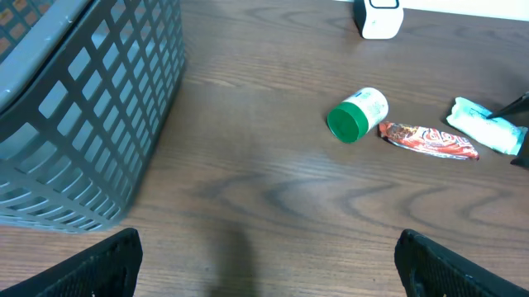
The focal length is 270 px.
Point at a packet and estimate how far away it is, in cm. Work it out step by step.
Pixel: (441, 144)
Endpoints: (379, 128), (477, 153)
Apparent size = √((477 − 379)² + (153 − 128)²) = 101 px
Real size ≈ 17.2 cm
Distance = focal length × real size ÷ apparent size = 270 × 17.2 ÷ 101 = 46.0 cm
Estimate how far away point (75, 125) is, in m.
0.209
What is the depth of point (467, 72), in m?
0.597
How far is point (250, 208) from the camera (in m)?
0.397
